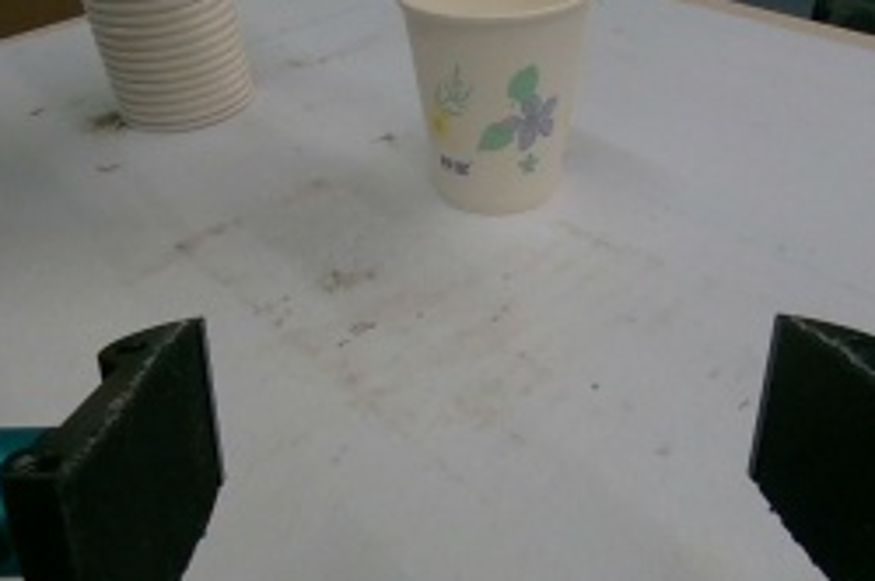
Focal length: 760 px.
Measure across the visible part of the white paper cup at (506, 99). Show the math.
Physical size: about 5.8 cm
Opposite edges: (421, 99), (575, 99)
Size in the image = 575 - 421 = 154 px
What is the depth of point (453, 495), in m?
0.212
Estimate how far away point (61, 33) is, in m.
0.509
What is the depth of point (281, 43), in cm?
47.1
